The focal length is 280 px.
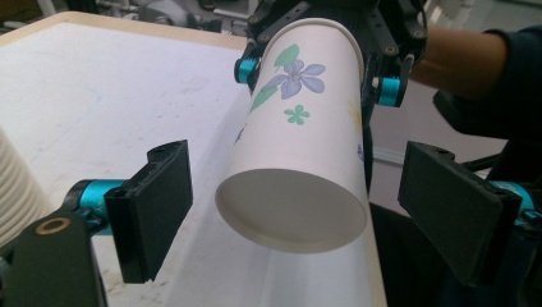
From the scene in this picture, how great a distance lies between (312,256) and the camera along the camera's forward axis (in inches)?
8.43

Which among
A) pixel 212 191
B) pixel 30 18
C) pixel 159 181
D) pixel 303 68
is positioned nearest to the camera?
pixel 159 181

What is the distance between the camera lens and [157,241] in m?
0.080

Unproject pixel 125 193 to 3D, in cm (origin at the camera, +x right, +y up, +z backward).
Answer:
(-3.6, -1.0, -6.9)

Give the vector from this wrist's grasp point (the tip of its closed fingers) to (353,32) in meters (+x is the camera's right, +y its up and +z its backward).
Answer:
(0.045, 0.087, -0.069)

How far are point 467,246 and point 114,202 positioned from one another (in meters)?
0.086

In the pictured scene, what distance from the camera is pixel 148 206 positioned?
7.5 centimetres

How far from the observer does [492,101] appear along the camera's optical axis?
0.286m

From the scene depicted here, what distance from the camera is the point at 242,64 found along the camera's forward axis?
175 mm

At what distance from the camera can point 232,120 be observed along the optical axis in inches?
13.00

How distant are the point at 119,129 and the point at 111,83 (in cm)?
10.4

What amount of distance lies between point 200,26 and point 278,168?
2.027 meters

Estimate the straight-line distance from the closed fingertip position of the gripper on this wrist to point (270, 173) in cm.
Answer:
4.1

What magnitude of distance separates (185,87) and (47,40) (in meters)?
0.256

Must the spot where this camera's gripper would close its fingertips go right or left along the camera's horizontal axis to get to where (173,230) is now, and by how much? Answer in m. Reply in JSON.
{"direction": "left", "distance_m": 0.041}

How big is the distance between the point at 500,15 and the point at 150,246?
14.874ft

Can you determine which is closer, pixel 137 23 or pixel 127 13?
pixel 137 23

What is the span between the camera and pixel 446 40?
0.862ft

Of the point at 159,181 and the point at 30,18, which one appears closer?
the point at 159,181

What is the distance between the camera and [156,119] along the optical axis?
0.316 m

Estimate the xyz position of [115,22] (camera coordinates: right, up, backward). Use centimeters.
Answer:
(-30.7, 25.9, -54.3)

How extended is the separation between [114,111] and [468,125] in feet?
1.321

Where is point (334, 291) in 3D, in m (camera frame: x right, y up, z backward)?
(0.045, -0.098, -0.196)

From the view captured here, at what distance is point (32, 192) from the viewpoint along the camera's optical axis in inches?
6.90

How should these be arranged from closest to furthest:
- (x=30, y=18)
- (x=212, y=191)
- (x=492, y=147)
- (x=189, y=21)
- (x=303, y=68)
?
(x=303, y=68) < (x=212, y=191) < (x=492, y=147) < (x=189, y=21) < (x=30, y=18)

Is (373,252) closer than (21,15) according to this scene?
Yes

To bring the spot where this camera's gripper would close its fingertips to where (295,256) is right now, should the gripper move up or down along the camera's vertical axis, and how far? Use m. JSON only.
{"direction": "down", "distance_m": 0.071}
